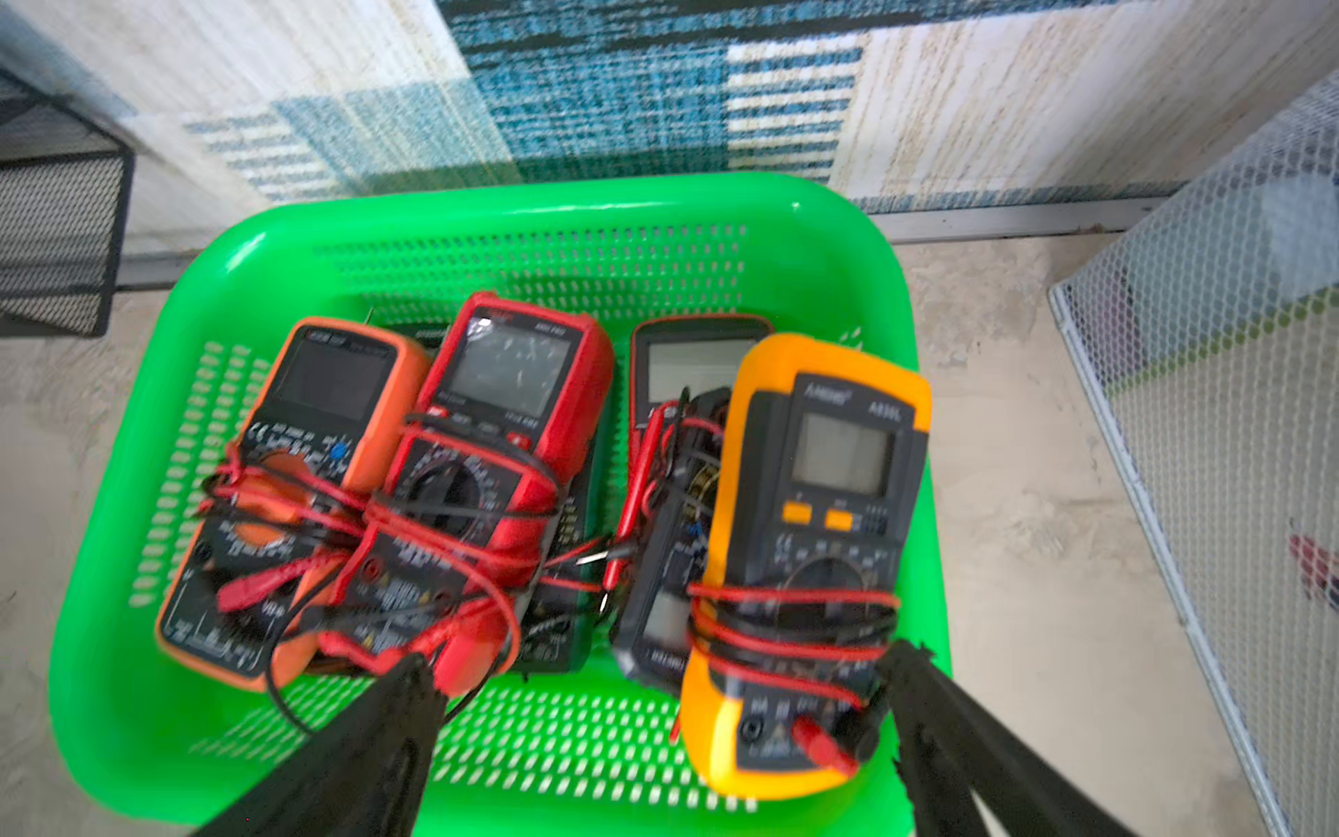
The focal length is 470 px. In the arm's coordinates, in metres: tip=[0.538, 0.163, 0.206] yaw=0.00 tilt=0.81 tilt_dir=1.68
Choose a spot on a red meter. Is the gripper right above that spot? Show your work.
Red meter: pixel (490, 457)
Going straight down, the gripper lands at: (687, 647)
Error right in the picture ≈ -0.086 m
Error up in the picture ≈ 0.067 m
Picture right, in the arm's axes = (cos(yaw), sin(yaw)) = (cos(0.00), sin(0.00)) = (1.000, 0.000)
Picture up, in the arm's axes = (-sin(yaw), cos(yaw)) = (0.000, 1.000)
Move = error right · picture right + error up · picture up = -0.086 · (1.000, 0.000) + 0.067 · (0.000, 1.000) = (-0.086, 0.067) m
Goal = tip + move = (0.538, 0.163) + (-0.086, 0.067) = (0.452, 0.230) m
Distance to move = √((-0.086)² + 0.067²) = 0.109 m
Lined up (within 0.02 m)? 0.109 ≥ 0.02, so no
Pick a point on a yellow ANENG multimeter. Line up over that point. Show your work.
Yellow ANENG multimeter: pixel (830, 411)
Going straight down, the gripper lands at: (687, 647)
Error right in the picture ≈ 0.050 m
Error up in the picture ≈ 0.070 m
Picture right, in the arm's axes = (cos(yaw), sin(yaw)) = (cos(0.00), sin(0.00)) = (1.000, 0.000)
Picture up, in the arm's axes = (-sin(yaw), cos(yaw)) = (0.000, 1.000)
Move = error right · picture right + error up · picture up = 0.050 · (1.000, 0.000) + 0.070 · (0.000, 1.000) = (0.050, 0.070) m
Goal = tip + move = (0.538, 0.163) + (0.050, 0.070) = (0.588, 0.233) m
Distance to move = √(0.050² + 0.070²) = 0.086 m
Lined up already (within 0.02 m)? 0.086 ≥ 0.02, so no
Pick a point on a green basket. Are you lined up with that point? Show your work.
Green basket: pixel (560, 757)
Going straight down, the gripper lands at: (687, 647)
Error right in the picture ≈ -0.058 m
Error up in the picture ≈ -0.046 m
Picture right, in the arm's axes = (cos(yaw), sin(yaw)) = (cos(0.00), sin(0.00)) = (1.000, 0.000)
Picture up, in the arm's axes = (-sin(yaw), cos(yaw)) = (0.000, 1.000)
Move = error right · picture right + error up · picture up = -0.058 · (1.000, 0.000) + (-0.046) · (0.000, 1.000) = (-0.058, -0.046) m
Goal = tip + move = (0.538, 0.163) + (-0.058, -0.046) = (0.480, 0.117) m
Distance to move = √((-0.058)² + (-0.046)²) = 0.074 m
Lined up (within 0.02 m)? 0.074 ≥ 0.02, so no
